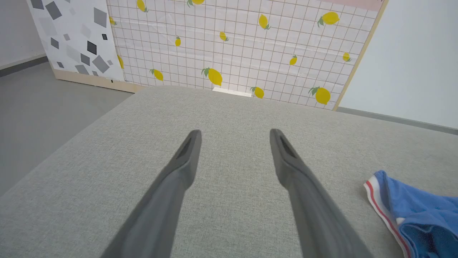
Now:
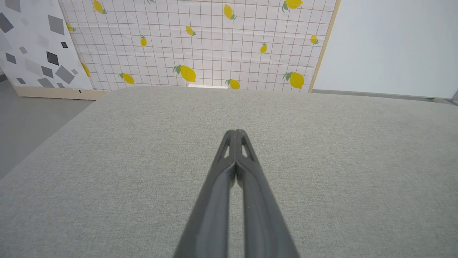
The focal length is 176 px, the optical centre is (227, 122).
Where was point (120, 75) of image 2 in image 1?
[151, 71]
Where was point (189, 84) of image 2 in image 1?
[214, 87]
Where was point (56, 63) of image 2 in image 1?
[94, 52]
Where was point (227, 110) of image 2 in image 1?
[259, 121]
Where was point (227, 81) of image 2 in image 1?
[251, 88]
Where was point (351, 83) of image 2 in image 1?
[379, 105]
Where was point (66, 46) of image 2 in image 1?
[105, 38]
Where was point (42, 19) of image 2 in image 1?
[88, 11]
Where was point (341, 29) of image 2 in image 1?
[375, 49]
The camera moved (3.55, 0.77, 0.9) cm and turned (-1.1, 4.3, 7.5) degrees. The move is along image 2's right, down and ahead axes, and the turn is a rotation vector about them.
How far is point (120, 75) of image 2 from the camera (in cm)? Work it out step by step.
Same point in image 1: (151, 71)
Lens distortion: small
With the camera's turn undone = (151, 71) rotated by (1.1, -4.3, -7.5) degrees = (128, 77)
Shift in x = 128 - 120 = 8 px, too small to triangulate
Estimated depth ≈ 87.9 cm
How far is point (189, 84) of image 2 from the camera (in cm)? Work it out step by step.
Same point in image 1: (214, 87)
Lens distortion: small
With the camera's turn undone = (214, 87) rotated by (1.1, -4.3, -7.5) degrees = (196, 86)
Shift in x = 196 - 189 = 7 px, too small to triangulate
Estimated depth ≈ 89.4 cm
